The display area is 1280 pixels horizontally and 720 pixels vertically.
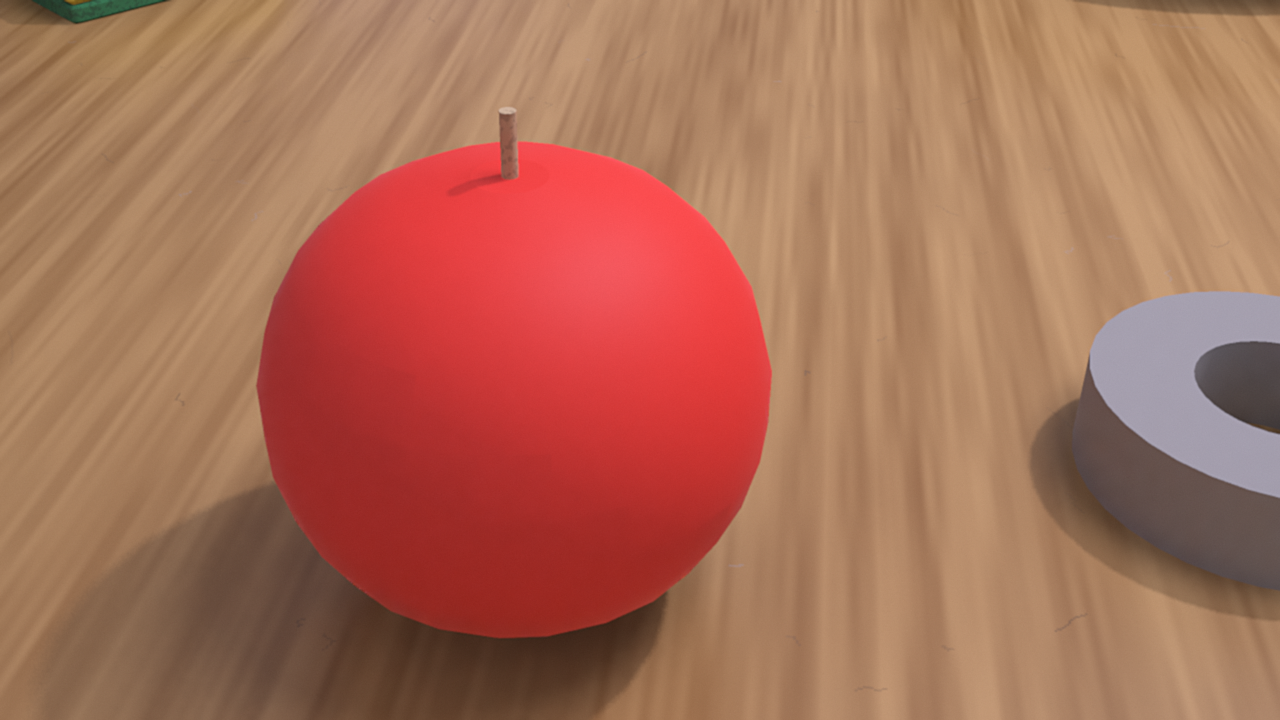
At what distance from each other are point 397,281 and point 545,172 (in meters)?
0.029

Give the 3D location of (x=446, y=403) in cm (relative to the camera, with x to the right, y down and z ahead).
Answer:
(-2.6, 0.6, 19.3)

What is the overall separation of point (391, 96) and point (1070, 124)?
0.193 metres

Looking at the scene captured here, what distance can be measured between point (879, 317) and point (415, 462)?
0.154 meters

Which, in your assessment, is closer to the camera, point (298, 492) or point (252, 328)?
point (298, 492)

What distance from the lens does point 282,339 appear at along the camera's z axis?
0.210 metres

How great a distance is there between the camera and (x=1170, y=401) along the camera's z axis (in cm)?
26.3

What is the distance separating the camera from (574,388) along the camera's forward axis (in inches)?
7.64

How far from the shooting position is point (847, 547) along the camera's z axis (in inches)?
10.12

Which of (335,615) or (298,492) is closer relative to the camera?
(298,492)

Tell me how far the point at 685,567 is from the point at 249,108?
0.249 meters

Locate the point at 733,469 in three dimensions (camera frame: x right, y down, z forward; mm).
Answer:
(14, 16, 213)

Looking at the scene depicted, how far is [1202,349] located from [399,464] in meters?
0.162

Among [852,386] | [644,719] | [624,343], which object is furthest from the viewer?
[852,386]

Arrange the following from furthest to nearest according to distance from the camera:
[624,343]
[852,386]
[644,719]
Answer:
[852,386]
[644,719]
[624,343]

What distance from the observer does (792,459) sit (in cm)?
27.8

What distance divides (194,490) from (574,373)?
10.6 centimetres

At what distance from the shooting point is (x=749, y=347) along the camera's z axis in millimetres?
215

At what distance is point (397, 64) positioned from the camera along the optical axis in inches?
17.38

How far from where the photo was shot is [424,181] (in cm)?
21.3

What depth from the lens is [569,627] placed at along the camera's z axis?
8.55 inches

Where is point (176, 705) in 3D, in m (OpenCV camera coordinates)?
(-0.071, 0.053, 0.224)
